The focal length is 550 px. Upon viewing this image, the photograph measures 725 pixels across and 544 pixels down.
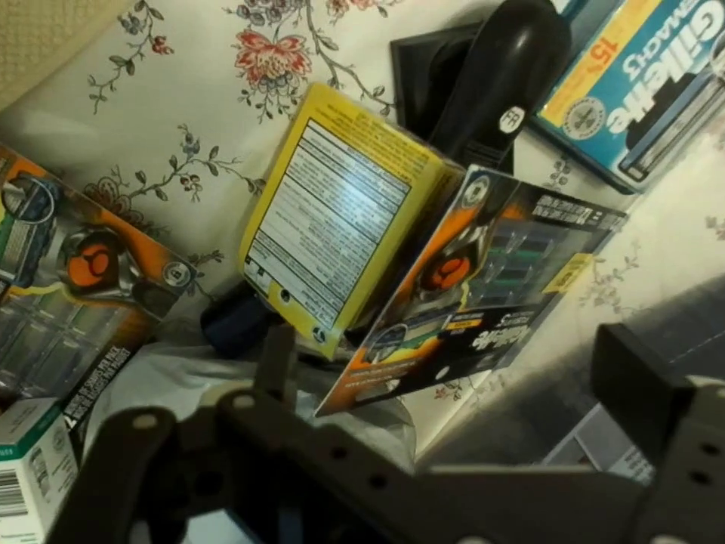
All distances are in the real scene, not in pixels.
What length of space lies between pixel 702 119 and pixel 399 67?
0.503 feet

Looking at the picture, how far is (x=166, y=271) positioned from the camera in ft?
0.957

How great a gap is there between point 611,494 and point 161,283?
253 mm

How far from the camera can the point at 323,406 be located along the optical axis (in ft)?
0.830

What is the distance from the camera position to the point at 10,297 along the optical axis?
28.4 centimetres

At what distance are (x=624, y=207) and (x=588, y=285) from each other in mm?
54

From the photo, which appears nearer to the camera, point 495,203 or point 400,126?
point 495,203

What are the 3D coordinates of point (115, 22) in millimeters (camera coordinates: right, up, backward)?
(-114, 115, -253)

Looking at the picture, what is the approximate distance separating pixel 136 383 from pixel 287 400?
0.658 feet

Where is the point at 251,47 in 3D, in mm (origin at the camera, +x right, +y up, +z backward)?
(-54, 108, -267)

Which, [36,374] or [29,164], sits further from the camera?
[36,374]

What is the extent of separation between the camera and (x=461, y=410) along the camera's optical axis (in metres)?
0.391

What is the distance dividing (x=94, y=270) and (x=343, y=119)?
0.496 ft

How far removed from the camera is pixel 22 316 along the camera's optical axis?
29.0 cm

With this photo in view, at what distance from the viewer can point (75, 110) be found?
0.878 feet

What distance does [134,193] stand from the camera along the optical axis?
0.947 feet

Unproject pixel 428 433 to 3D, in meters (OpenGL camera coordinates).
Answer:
(0.047, -0.115, -0.396)

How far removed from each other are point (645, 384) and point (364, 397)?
15.9 centimetres

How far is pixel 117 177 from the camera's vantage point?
285mm

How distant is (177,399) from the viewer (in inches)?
11.72

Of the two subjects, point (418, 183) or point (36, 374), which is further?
point (36, 374)

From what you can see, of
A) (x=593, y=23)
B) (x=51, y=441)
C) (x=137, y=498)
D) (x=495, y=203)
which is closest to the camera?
(x=137, y=498)

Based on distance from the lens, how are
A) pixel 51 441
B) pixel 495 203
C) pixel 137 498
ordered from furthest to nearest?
pixel 51 441, pixel 495 203, pixel 137 498
